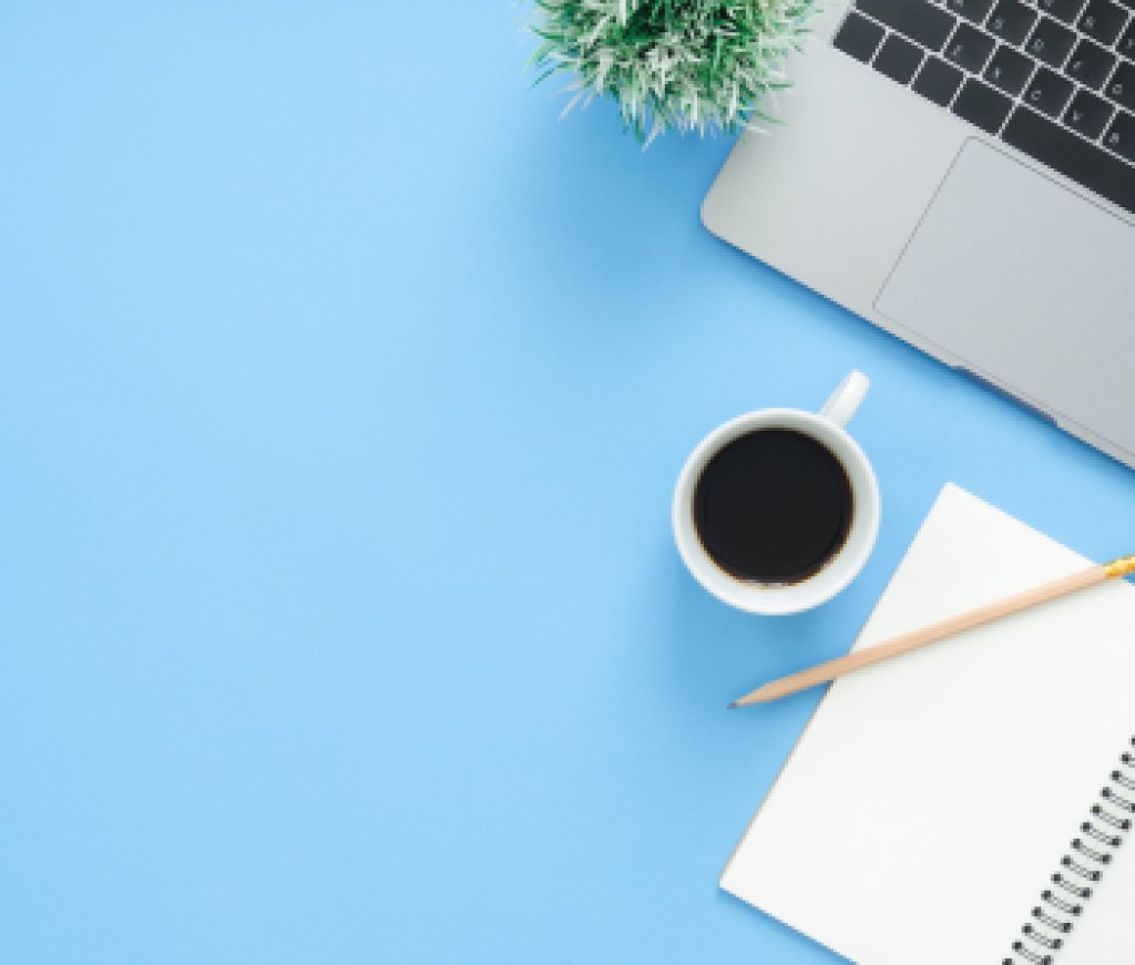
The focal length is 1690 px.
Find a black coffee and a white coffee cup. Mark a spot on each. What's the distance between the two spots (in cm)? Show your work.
Black coffee: at (773, 505), depth ≈ 70.5 cm
White coffee cup: at (859, 505), depth ≈ 68.8 cm
Difference in the image plane ≈ 3.3 cm
Depth difference = 70.5 − 68.8 = 1.7 cm
Distance = √(difference in the image plane² + depth difference²) = √(3.3² + 1.7²) = 3.7 cm
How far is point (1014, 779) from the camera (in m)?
0.724
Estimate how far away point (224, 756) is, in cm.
75.3
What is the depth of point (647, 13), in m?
0.664
